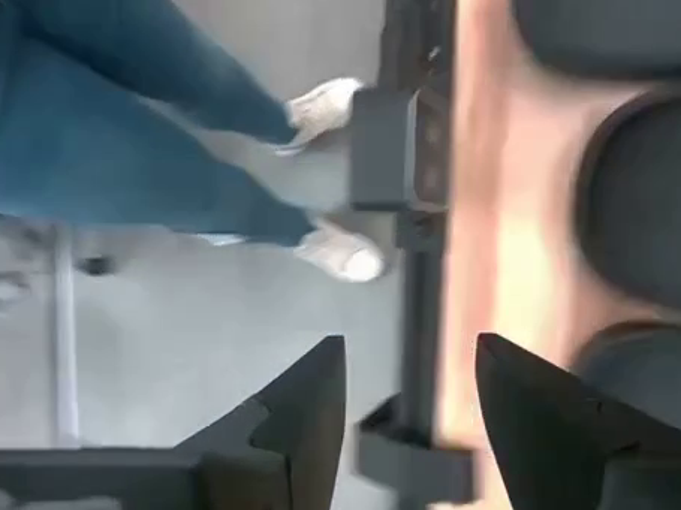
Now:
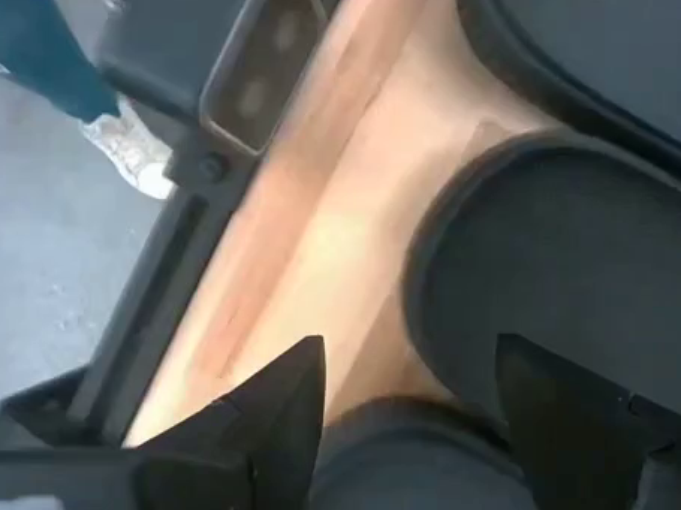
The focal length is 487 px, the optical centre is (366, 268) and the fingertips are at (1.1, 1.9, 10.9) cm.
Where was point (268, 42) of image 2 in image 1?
[424, 142]
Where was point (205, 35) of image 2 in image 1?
[395, 158]
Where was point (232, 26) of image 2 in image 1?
[405, 142]
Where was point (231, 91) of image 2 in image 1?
[419, 180]
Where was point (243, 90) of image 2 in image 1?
[424, 175]
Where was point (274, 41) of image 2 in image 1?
[427, 139]
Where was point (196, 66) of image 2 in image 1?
[396, 175]
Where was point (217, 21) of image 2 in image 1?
[396, 144]
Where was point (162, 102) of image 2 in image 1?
[387, 203]
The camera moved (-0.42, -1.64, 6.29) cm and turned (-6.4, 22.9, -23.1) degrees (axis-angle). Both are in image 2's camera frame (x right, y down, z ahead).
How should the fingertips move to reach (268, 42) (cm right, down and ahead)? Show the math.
In image 1: (424, 142)
Lens distortion: small
Corrected for the turn = (424, 142) rotated by (6.4, -22.9, 23.1) degrees = (289, 76)
Parallax in y = 76 − 42 = 34 px
Pixels from centre = 76 − 268 = -192 px
Depth = (focal length × move down − pixels from centre × move ahead) / parallax = (487 × (-1.64) − (-192) × 6.29) / 34 = (-798.68 − (-1207.68)) / 34 = 409 / 34 = 12.0 cm
Right of the camera = (x − centre x) × depth / focal length = (268 − 366) × 12.0 / 487 = -2.4 cm
Down from the camera = (y − centre y) × depth / focal length = (42 − 268) × 12.0 / 487 = -5.6 cm
Offset = (right, down, depth) − fingertips = (-2.4, -5.6, 12.0) − (1.1, 1.9, 10.9) = (-3.5, -7.5, 1.1) cm
Would the fingertips close on that exact spot? no
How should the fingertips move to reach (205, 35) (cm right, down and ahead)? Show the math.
In image 1: (395, 158)
Lens distortion: small
Corrected for the turn = (395, 158) rotated by (6.4, -22.9, 23.1) degrees = (254, 75)
Parallax in x = 254 − 205 = 49 px
Pixels from centre = 254 − 366 = -112 px
Depth = (focal length × move right − pixels from centre × move ahead) / parallax = (487 × (-0.42) − (-112) × 6.29) / 49 = (-204.54 − (-704.48)) / 49 = 499.94 / 49 = 10.2 cm
Right of the camera = (x − centre x) × depth / focal length = (205 − 366) × 10.2 / 487 = -3.4 cm
Down from the camera = (y − centre y) × depth / focal length = (35 − 268) × 10.2 / 487 = -4.9 cm
Offset = (right, down, depth) − fingertips = (-3.4, -4.9, 10.2) − (1.1, 1.9, 10.9) = (-4.5, -6.8, -0.7) cm
Would the fingertips close on that exact spot? no
